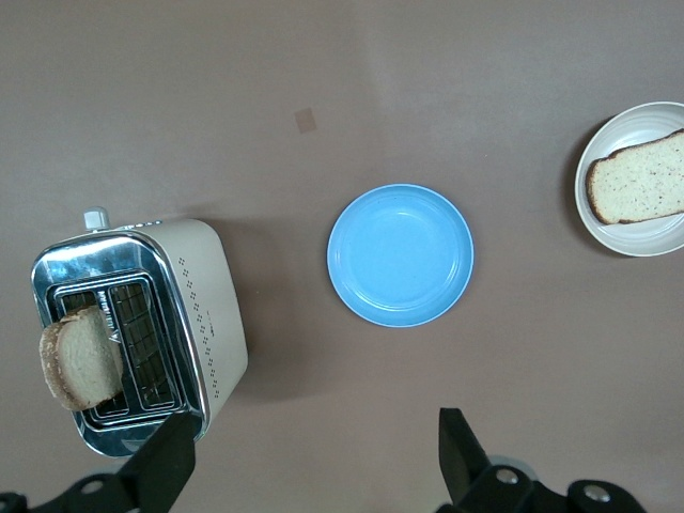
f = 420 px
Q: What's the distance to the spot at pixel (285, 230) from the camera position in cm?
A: Depth: 58.9 cm.
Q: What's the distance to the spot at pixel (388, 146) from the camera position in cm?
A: Depth: 56.5 cm.
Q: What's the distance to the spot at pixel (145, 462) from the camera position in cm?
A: Depth: 11.5 cm.
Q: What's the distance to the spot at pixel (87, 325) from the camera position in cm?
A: Depth: 42.5 cm.
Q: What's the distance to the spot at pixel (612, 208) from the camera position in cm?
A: Depth: 55.3 cm.
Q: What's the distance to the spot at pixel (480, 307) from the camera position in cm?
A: Depth: 59.9 cm.
